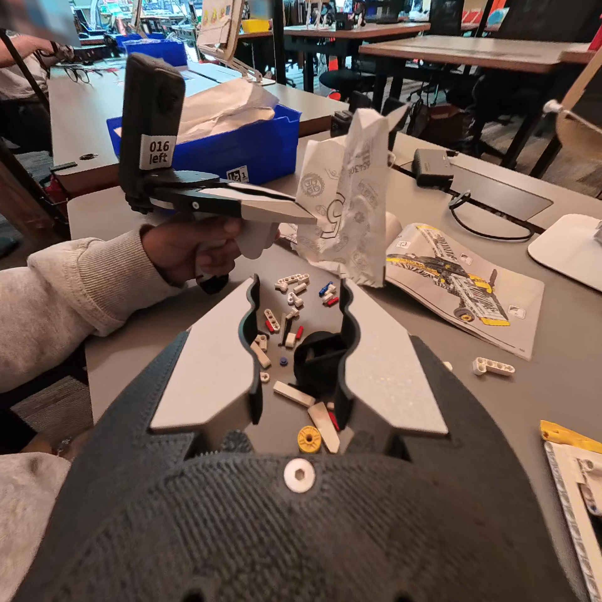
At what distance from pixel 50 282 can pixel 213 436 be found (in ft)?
0.909

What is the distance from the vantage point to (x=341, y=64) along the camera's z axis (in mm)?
2634

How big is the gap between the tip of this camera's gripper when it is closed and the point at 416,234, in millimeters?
248

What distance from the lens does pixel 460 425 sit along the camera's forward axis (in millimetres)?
63

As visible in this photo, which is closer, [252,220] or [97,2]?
[252,220]

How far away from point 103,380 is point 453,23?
4.360 meters

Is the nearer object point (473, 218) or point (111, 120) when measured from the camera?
point (473, 218)

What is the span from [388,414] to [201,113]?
493mm

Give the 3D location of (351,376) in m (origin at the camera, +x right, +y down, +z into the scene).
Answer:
(0.015, 0.023, 0.076)

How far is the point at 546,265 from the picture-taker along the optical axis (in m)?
0.322

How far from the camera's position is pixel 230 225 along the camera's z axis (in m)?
0.223

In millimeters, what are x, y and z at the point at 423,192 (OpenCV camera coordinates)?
(223, -198, 459)

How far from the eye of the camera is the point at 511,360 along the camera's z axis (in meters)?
0.244

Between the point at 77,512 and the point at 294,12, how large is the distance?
4743 millimetres

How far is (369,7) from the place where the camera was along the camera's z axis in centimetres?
232.8

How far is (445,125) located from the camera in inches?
80.98

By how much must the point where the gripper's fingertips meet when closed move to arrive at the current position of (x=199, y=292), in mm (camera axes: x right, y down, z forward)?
(-125, 4, 160)

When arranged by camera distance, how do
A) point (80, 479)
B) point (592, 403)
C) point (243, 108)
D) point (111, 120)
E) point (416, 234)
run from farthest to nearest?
1. point (111, 120)
2. point (243, 108)
3. point (416, 234)
4. point (592, 403)
5. point (80, 479)

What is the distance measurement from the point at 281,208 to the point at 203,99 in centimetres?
32.6

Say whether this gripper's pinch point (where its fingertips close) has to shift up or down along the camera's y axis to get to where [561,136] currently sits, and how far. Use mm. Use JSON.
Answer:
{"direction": "up", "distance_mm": 159}

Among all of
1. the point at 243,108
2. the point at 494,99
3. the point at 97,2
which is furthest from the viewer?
the point at 97,2

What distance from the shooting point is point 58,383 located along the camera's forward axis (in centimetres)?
97.7

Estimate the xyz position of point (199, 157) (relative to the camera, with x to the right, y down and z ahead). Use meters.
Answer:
(-0.155, -0.219, 0.387)

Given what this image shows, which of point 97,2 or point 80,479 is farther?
point 97,2

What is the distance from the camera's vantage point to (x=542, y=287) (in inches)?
11.89

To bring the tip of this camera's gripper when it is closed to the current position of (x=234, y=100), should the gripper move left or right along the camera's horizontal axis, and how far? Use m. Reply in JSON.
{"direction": "left", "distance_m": 0.109}

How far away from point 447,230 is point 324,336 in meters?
0.293
